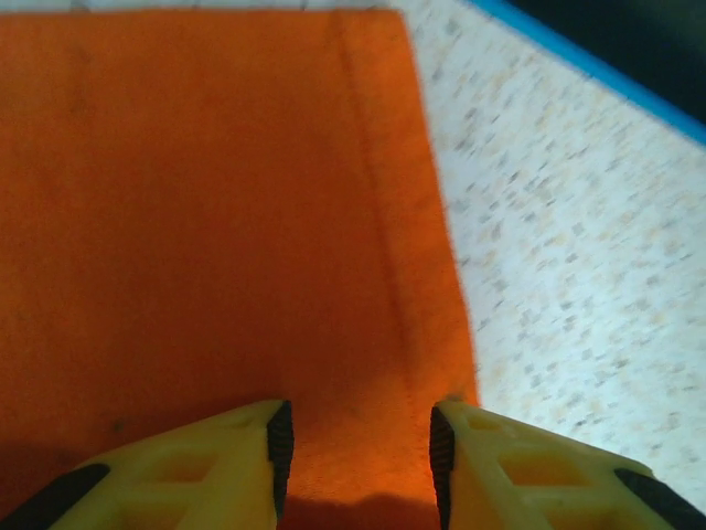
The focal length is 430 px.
Operator: How much larger is the depth of the spot at (603, 443) than that of the spot at (205, 200) (millimeters)? Just the number.
Robot: 47
Operator: How do the spot at (617, 342) and the spot at (153, 54) compare, which is closer to the camera?
Robot: spot at (153, 54)
Operator: From the camera's point of view, which is nearer: the spot at (137, 252) or the spot at (542, 158)?
Robot: spot at (137, 252)
Operator: Let me know whether the orange t-shirt at (198, 200) is farther from the camera than 130 millimeters. (yes/no)
Robot: No
Operator: what is distance of the spot at (63, 64) to the camera
Report lengths in millimeters. Just the number.
Robot: 85
